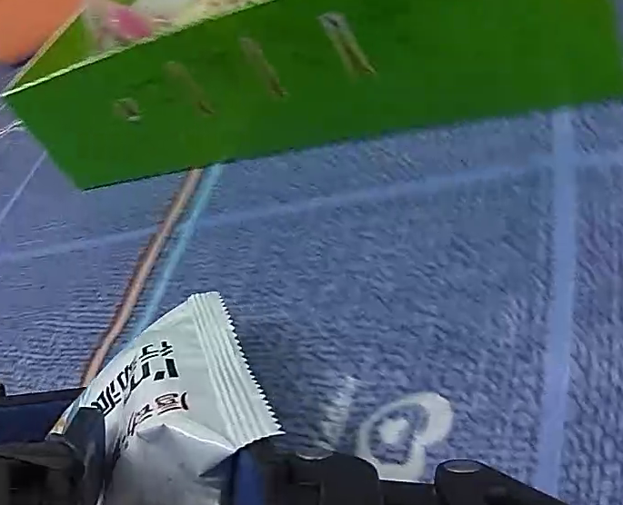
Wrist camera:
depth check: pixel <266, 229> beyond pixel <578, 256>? Yes.
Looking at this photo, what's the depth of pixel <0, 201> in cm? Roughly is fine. Approximately 40 centimeters.
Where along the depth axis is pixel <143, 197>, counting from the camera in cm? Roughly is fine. Approximately 32 centimeters.
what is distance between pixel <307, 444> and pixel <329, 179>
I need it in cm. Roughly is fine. Approximately 11 centimeters.
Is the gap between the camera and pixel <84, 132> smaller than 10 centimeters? No.
